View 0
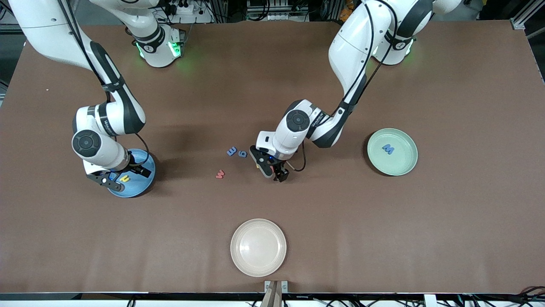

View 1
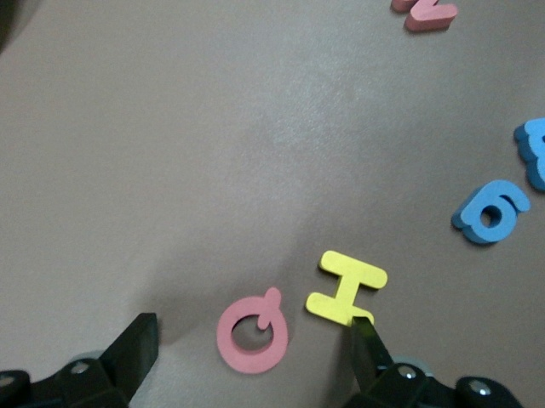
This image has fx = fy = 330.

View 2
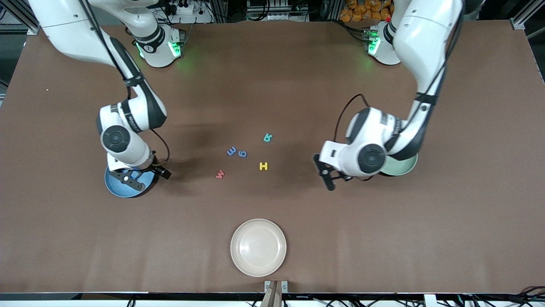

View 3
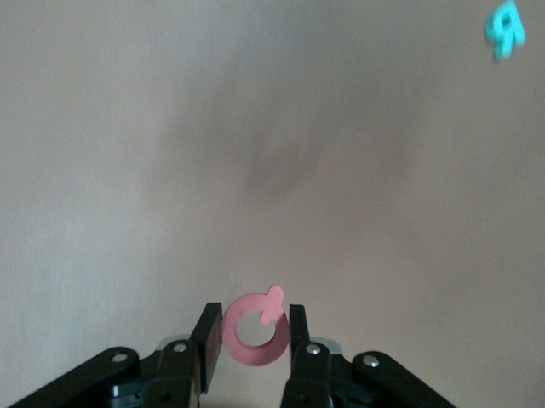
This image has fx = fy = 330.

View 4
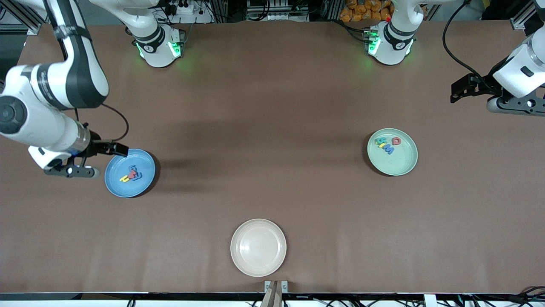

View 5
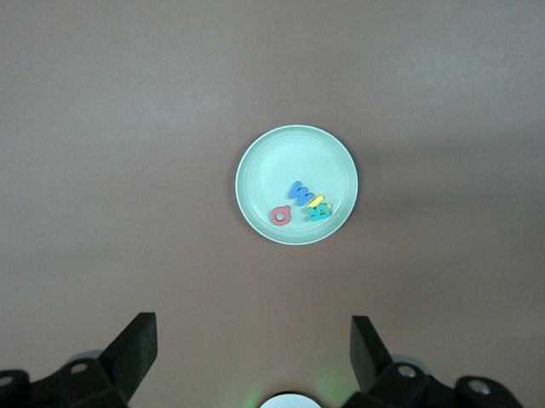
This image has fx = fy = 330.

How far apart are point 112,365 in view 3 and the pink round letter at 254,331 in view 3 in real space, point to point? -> 17.6 centimeters
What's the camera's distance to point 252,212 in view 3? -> 24.6 centimeters
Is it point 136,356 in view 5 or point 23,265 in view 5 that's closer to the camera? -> Point 136,356 in view 5
